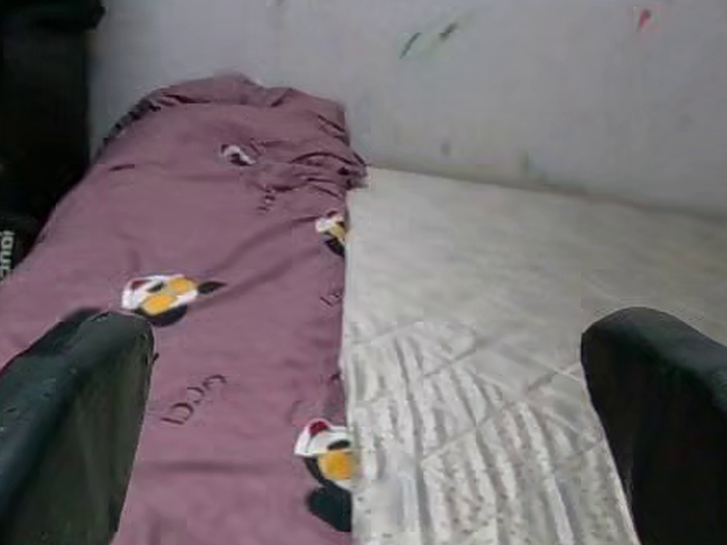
Taking depth into account, pixel x=291, y=519 and pixel x=243, y=102 are ninety-eight centimetres apart.
From where the picture was taken, pixel x=355, y=485 is about sixty-three centimetres away.
Pixel x=442, y=452 appears at a camera distance of seventy centimetres.
Of pixel x=243, y=102 and pixel x=38, y=440, nearest the camera position is pixel x=38, y=440.
Pixel x=50, y=237 has a depth from the camera of ninety-four centimetres.
The range from the camera to pixel x=166, y=378 is sixty-nine centimetres.
